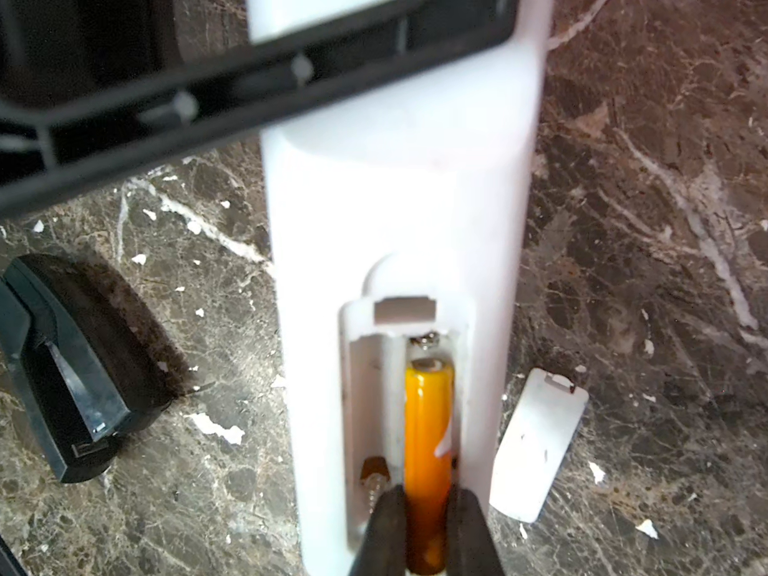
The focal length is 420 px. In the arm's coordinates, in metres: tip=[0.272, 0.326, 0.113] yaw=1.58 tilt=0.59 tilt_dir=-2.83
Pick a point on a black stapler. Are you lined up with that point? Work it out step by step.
Black stapler: pixel (87, 380)
Going straight down, the gripper lands at: (417, 515)
Gap right in the image ≈ -0.170 m
Gap up in the image ≈ 0.015 m
Image right, in the arm's axes = (cos(yaw), sin(yaw)) = (cos(1.58), sin(1.58)) = (-0.009, 1.000)
Image up, in the arm's axes = (-sin(yaw), cos(yaw)) = (-1.000, -0.009)
Move = gap right × image right + gap up × image up = -0.170 × (-0.009, 1.000) + 0.015 × (-1.000, -0.009) = (-0.013, -0.170) m
Target = tip + move = (0.272, 0.326) + (-0.013, -0.170) = (0.259, 0.156) m
Distance to move = √((-0.013)² + (-0.170)²) = 0.170 m
Lined up (within 0.02 m)? 0.170 ≥ 0.02, so no
